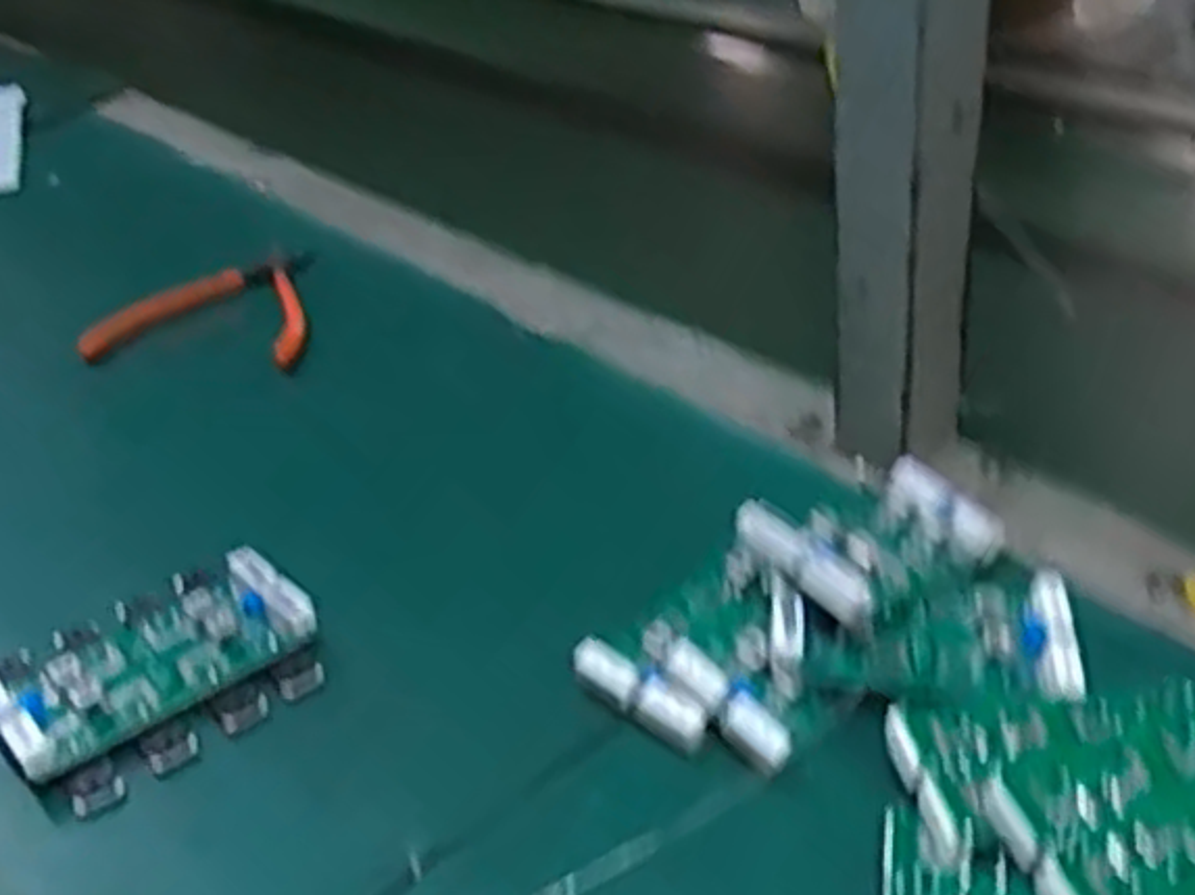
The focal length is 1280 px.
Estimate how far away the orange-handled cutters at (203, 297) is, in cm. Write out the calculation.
Edge pixels: (79, 335), (306, 345)
Physical span: about 12.8 cm
Span in pixels = sqrt((306 - 79)^2 + (345 - 335)^2) = 227 px
Distance = focal length * physical span / span in pixels = 1280 * 12.8 / 227 = 72.2 cm
